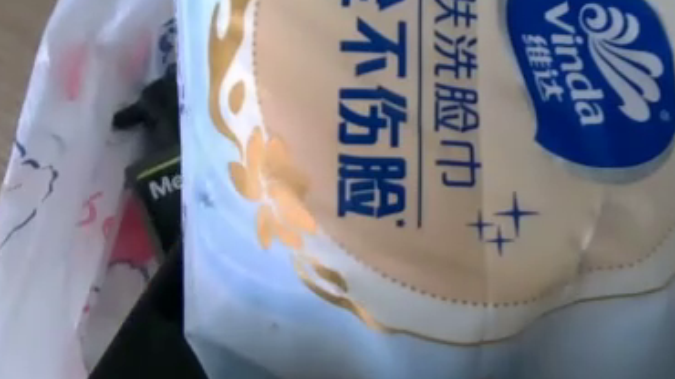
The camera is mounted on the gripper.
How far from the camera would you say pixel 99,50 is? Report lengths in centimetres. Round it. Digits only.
25
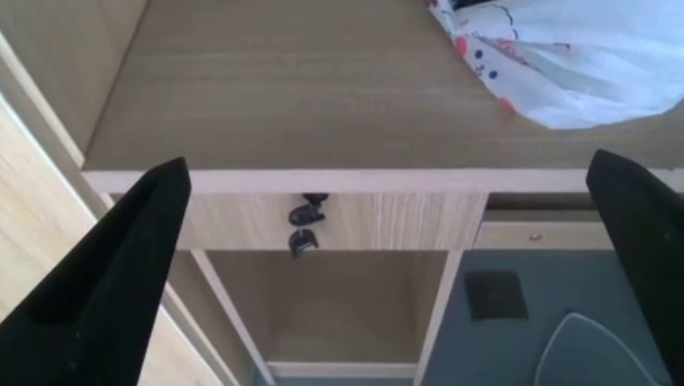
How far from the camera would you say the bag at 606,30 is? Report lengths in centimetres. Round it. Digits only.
35
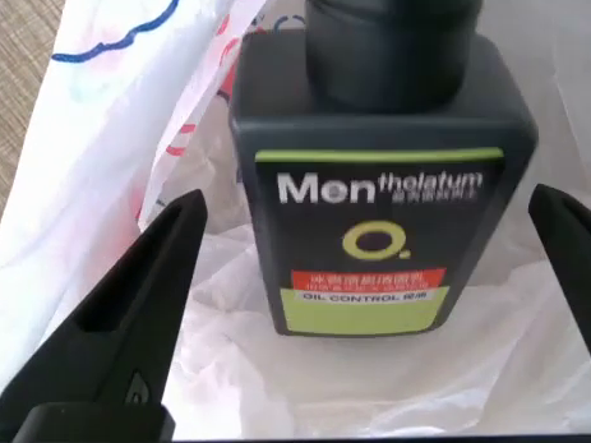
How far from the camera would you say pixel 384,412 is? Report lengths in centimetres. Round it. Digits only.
17
